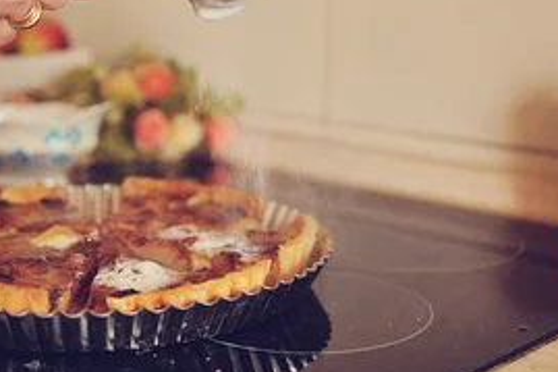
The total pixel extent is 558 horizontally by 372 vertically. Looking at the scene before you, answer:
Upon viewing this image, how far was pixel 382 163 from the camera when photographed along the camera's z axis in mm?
1204

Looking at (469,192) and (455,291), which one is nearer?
(455,291)

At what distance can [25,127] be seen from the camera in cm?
126

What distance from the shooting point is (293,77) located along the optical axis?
1326 millimetres

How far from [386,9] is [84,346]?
26.3 inches

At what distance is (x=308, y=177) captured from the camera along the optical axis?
1.27 meters

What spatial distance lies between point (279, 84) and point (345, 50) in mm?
133

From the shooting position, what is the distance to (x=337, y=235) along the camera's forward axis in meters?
1.02

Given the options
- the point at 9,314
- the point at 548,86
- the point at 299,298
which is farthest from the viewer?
the point at 548,86

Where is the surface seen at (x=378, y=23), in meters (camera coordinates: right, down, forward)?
(0.12, -0.20, 1.21)

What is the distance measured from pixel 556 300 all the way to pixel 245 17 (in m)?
0.71

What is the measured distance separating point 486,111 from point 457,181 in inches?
3.4

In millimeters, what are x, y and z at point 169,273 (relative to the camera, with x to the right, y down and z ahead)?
(-82, 65, 749)

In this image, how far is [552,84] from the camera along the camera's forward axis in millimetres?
1055

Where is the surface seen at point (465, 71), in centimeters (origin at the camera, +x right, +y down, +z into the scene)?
(22, -13, 113)

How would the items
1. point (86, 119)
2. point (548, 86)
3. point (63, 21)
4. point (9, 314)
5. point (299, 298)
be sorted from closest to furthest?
point (9, 314), point (299, 298), point (548, 86), point (86, 119), point (63, 21)

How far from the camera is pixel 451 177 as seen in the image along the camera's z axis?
114 centimetres

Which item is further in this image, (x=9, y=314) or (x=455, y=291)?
(x=455, y=291)

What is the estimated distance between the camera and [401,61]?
3.91 ft

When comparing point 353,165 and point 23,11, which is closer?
point 23,11

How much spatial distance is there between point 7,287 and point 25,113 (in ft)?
2.07

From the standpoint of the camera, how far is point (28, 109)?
1.26 m

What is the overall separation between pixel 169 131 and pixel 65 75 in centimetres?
20
